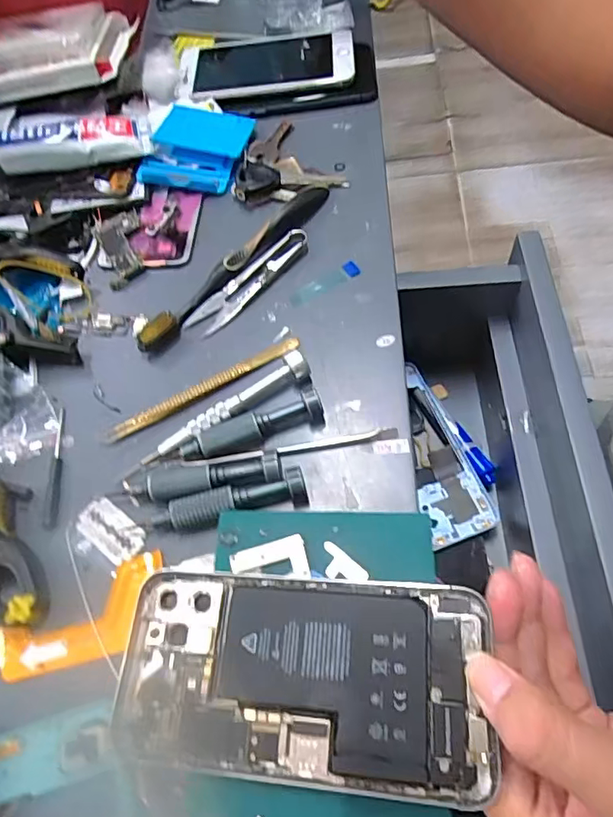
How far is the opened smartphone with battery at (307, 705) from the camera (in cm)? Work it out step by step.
Edge pixels: (113, 722), (498, 739)
Actual span ≈ 16.5 cm
Span in pixels = √((498 − 113)² + (739 − 722)²) = 385 px
Focal length ≈ 530 px
Depth = focal length × actual span ÷ span in pixels = 530 × 16.5 ÷ 385 = 22.7 cm
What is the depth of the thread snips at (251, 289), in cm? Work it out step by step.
Edge pixels: (186, 329), (304, 231)
Actual span ≈ 10.4 cm
Span in pixels = √((304 − 186)² + (329 − 231)²) = 153 px
Depth = focal length × actual span ÷ span in pixels = 530 × 10.4 ÷ 153 = 36.0 cm
